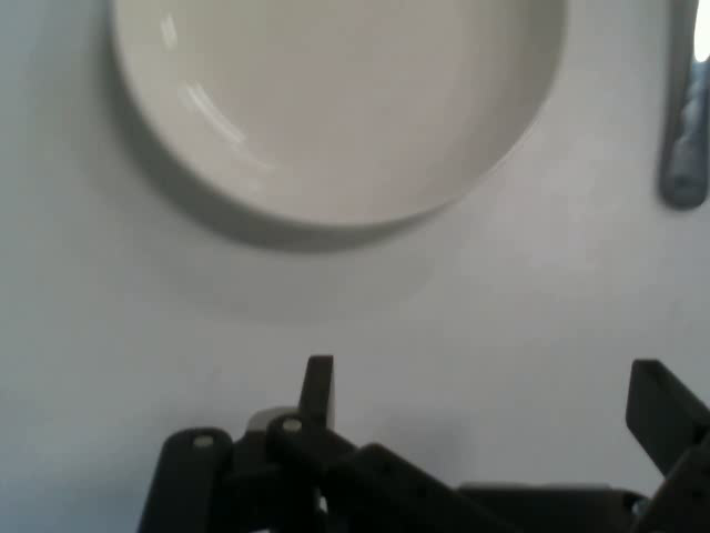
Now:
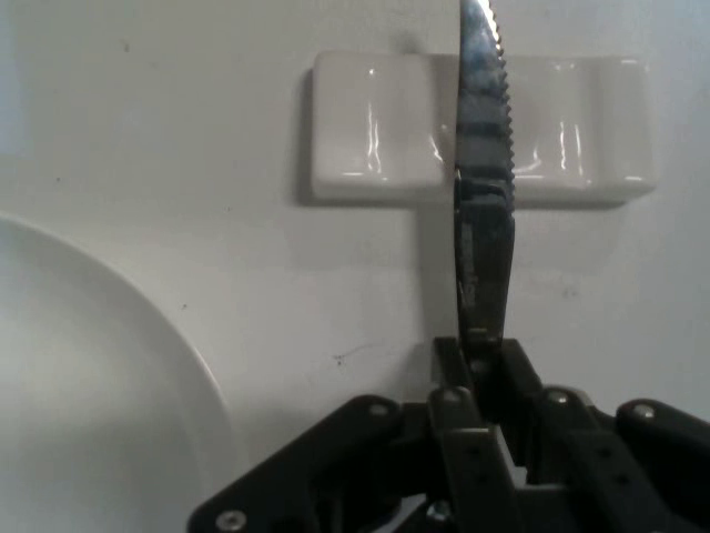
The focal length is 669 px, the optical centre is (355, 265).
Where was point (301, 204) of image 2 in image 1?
out of view
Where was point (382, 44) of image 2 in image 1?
out of view
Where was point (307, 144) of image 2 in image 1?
out of view
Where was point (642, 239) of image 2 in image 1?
out of view
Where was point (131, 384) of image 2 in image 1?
out of view
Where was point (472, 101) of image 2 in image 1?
out of view
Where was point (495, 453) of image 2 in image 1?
on the gripper
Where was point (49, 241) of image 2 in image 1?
out of view
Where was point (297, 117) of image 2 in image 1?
out of view
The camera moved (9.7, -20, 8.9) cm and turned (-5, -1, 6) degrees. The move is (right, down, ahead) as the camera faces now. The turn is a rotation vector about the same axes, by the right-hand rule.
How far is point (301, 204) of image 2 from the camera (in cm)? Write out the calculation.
In image 1: out of view, so can't triangulate
Estimated depth: about 21.6 cm
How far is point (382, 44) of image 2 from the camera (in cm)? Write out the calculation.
In image 1: out of view, so can't triangulate
Estimated depth: about 22.0 cm
